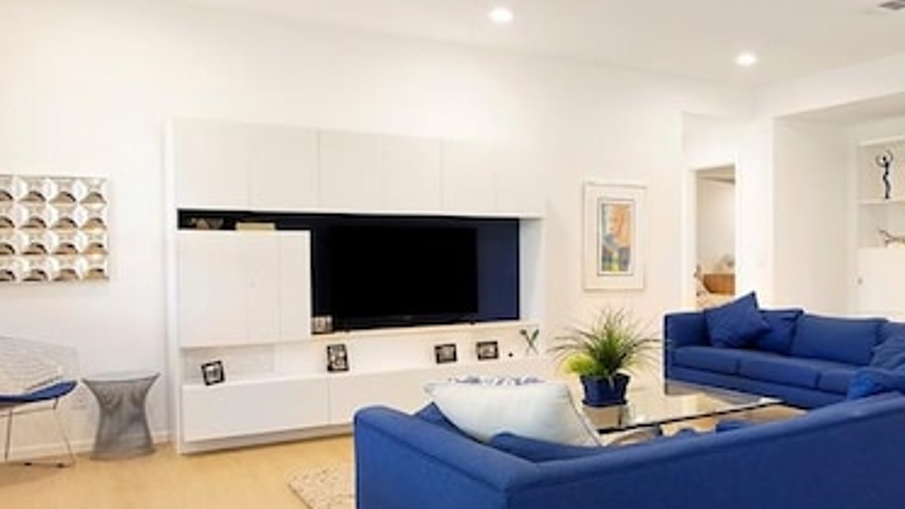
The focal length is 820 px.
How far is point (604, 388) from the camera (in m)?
4.22
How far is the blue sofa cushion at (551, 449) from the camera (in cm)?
199.6
